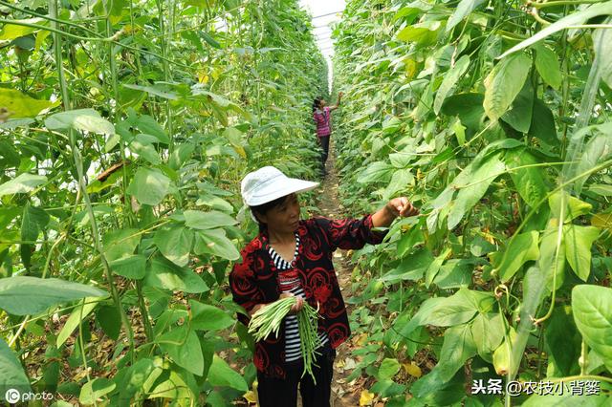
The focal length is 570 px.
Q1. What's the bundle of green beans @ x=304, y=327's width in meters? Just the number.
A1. 0.20

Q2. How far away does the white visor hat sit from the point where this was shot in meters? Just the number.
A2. 1.91

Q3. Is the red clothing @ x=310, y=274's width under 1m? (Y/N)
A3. Y

